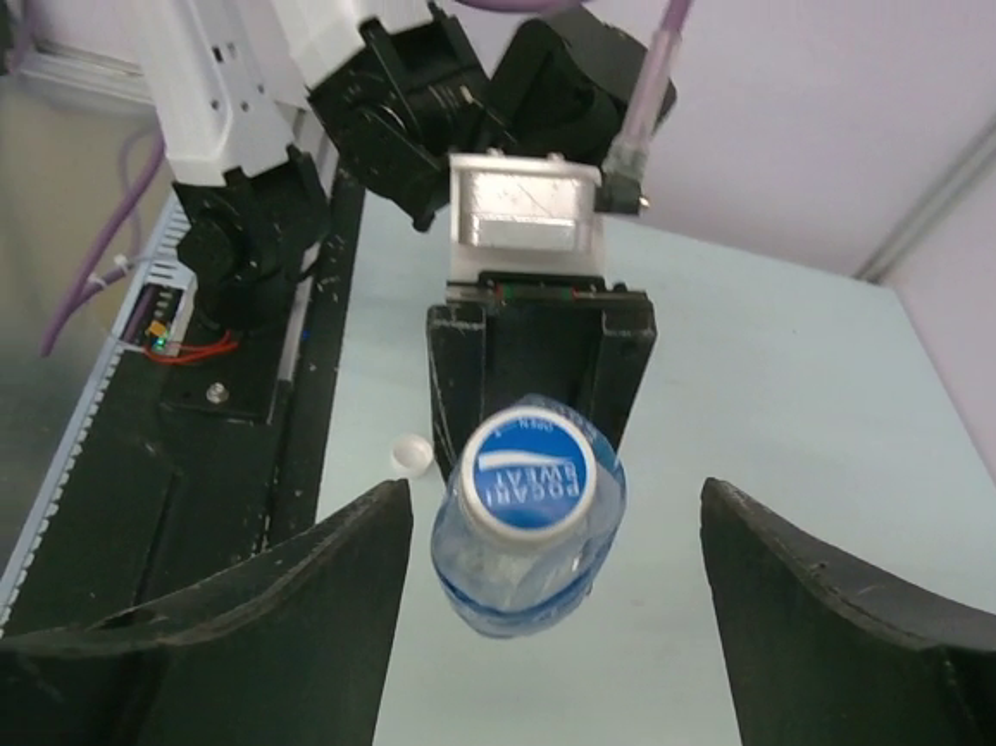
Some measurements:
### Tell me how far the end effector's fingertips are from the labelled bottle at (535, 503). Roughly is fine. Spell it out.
seven millimetres

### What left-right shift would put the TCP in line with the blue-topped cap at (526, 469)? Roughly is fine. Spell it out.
left six millimetres

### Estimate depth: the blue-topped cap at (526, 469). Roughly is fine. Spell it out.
one hundred forty-four millimetres

